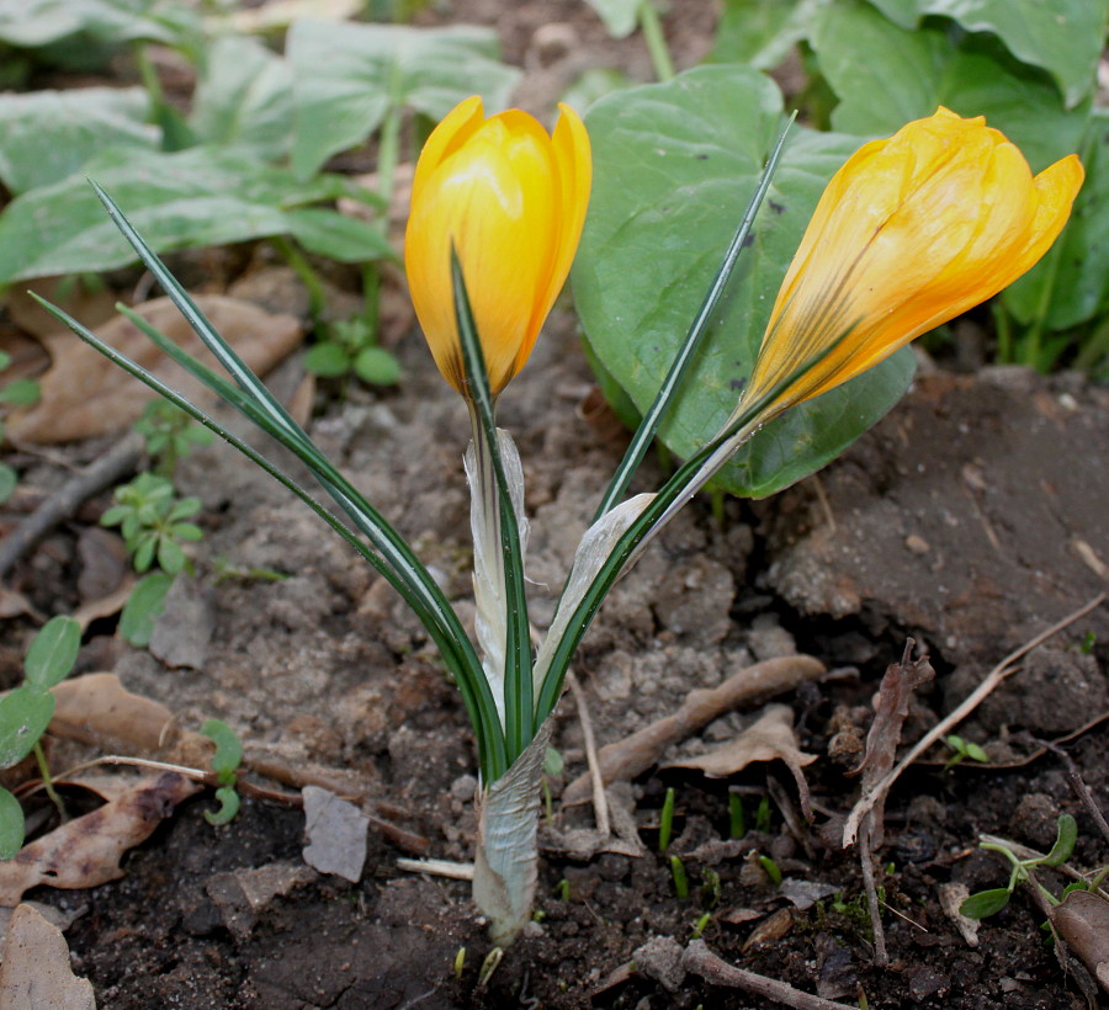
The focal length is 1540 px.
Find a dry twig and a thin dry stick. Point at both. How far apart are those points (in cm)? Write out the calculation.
Dry twig: at (695, 717), depth: about 31.3 cm
Thin dry stick: at (592, 758), depth: about 30.7 cm
Offset across the image: about 2.2 cm
Depth offset = 31.3 - 30.7 = 0.6 cm
Total distance = sqrt(offset across the image^2 + depth offset^2) = sqrt(2.2^2 + 0.6^2) = 2.3 cm
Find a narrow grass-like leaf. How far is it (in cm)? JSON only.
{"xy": [507, 529], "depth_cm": 24.0}
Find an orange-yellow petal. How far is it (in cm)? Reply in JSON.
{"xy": [907, 250], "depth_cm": 23.7}
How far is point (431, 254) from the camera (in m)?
0.23
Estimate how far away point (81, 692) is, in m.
0.31
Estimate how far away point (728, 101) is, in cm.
32.9
